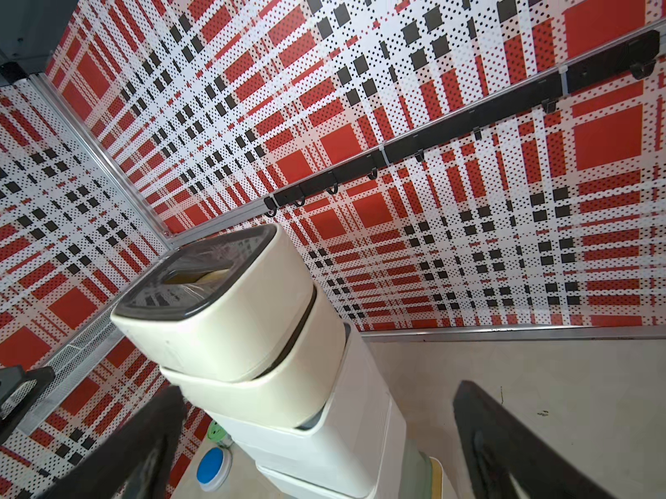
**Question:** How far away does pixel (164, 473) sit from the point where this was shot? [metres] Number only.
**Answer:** 0.084

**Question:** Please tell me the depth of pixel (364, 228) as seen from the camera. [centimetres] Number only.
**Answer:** 64.1

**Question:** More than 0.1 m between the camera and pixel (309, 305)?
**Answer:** yep

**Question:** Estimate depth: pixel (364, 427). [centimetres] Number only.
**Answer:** 29.3

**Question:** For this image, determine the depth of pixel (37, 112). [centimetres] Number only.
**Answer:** 63.0

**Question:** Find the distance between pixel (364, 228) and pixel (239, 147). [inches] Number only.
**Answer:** 12.7

